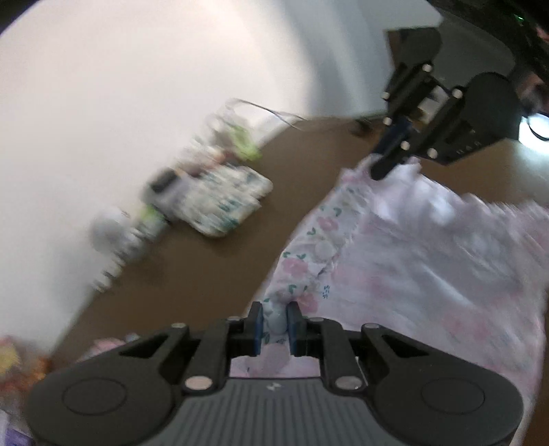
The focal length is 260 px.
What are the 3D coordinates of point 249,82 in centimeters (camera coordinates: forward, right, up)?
(59.4, -7.1, 45.9)

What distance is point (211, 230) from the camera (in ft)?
1.317

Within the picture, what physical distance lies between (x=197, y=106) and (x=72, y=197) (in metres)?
0.369

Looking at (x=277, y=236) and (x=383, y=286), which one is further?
(x=277, y=236)

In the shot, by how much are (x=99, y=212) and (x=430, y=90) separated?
630mm

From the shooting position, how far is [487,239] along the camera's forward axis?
0.672 ft

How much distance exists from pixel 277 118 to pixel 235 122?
5.60 inches

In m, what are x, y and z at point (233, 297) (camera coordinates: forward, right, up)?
(0.321, -0.053, -0.062)

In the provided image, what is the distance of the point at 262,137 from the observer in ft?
2.032

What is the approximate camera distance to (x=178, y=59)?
1.496 ft

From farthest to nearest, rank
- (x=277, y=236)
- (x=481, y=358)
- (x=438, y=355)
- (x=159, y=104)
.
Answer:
(x=159, y=104) → (x=277, y=236) → (x=481, y=358) → (x=438, y=355)

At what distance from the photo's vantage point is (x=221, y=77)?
0.542 m

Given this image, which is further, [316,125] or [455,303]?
[316,125]

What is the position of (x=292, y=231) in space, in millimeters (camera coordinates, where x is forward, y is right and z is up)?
(356, 24, 25)

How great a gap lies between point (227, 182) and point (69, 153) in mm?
379

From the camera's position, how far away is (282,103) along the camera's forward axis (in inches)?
26.87

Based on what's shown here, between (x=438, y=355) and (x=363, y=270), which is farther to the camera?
(x=363, y=270)

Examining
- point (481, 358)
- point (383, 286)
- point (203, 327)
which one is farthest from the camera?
point (203, 327)

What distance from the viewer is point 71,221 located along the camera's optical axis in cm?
44.4

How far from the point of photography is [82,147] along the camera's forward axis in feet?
1.331

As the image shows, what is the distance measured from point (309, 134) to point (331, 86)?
0.405 m

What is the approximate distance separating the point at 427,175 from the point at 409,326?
231mm

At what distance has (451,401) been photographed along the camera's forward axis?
4.3 cm
